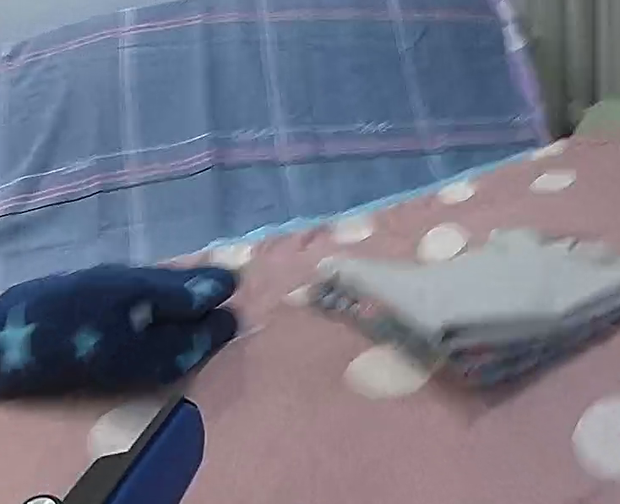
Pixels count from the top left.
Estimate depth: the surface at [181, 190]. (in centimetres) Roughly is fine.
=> 94 cm
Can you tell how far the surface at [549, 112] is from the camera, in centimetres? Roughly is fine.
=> 117 cm
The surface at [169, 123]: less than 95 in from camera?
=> Yep
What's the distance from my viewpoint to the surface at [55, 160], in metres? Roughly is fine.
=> 0.92 m
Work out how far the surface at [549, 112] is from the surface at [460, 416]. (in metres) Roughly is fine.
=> 1.08 m
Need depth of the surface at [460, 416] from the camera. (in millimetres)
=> 326 mm
